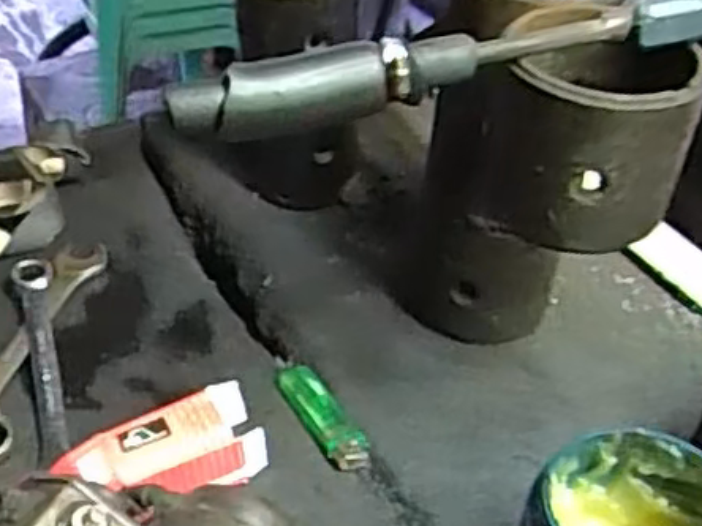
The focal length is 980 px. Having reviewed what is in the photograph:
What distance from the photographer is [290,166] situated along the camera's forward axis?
69.7cm

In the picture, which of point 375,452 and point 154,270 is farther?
point 154,270

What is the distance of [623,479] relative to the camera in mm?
459

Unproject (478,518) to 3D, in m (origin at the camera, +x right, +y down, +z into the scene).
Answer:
(0.065, 0.133, 0.512)

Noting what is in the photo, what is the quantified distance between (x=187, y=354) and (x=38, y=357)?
91mm

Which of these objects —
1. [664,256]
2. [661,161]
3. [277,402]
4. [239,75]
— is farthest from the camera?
[664,256]

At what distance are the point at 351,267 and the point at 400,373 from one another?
0.324 ft

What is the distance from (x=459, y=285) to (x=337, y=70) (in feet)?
0.750

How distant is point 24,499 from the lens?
1.275 ft

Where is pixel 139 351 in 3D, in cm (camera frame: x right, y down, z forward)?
(-13.3, 5.6, 60.8)

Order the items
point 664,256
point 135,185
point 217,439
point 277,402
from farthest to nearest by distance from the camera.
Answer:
point 135,185 → point 664,256 → point 277,402 → point 217,439

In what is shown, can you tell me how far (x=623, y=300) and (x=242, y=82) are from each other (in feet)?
1.193

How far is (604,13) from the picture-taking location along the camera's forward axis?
428 mm

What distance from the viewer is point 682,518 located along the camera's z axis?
1.475 feet

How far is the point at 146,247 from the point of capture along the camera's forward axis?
69.3 centimetres

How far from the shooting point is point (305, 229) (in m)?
0.706

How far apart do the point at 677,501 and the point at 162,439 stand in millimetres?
251

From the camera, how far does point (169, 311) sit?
642mm

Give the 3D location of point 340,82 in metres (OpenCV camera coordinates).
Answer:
(-0.004, -0.070, 0.385)

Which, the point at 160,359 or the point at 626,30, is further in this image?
the point at 160,359

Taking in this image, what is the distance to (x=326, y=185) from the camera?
0.707m

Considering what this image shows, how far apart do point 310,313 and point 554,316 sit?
157mm

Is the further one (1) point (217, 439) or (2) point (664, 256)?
(2) point (664, 256)
